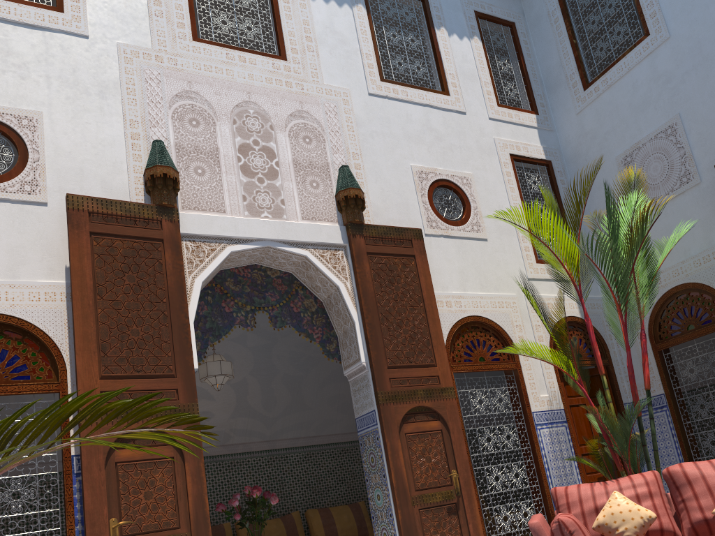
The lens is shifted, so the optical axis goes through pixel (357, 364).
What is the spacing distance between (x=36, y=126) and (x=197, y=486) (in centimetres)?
211

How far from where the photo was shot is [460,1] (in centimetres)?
527

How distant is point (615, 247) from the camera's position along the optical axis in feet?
10.9

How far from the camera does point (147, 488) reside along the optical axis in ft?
9.70

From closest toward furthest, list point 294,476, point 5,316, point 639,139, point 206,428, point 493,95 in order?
point 206,428 < point 5,316 < point 639,139 < point 493,95 < point 294,476

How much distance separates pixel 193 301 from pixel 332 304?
0.95 metres

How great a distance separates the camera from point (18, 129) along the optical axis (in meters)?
3.23

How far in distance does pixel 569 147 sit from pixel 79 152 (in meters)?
3.90

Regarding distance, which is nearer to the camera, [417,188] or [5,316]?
[5,316]

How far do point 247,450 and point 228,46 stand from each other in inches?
132

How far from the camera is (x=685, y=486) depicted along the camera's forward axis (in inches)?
120

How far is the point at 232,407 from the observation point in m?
5.74

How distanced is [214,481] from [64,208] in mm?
2933

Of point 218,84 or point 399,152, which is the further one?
point 399,152

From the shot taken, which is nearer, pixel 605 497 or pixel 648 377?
pixel 605 497

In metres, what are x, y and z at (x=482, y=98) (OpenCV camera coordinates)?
(1.03, -2.19, 5.03)

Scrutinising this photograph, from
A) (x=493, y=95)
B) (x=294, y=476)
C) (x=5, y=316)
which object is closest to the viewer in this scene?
(x=5, y=316)

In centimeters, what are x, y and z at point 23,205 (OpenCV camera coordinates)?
(-172, -82, 314)

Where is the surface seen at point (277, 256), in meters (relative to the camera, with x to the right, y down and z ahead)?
(-0.50, -0.68, 3.84)

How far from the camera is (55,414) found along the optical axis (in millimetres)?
2218

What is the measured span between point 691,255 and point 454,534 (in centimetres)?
260

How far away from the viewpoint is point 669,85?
442cm

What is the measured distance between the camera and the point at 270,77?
4.09 meters
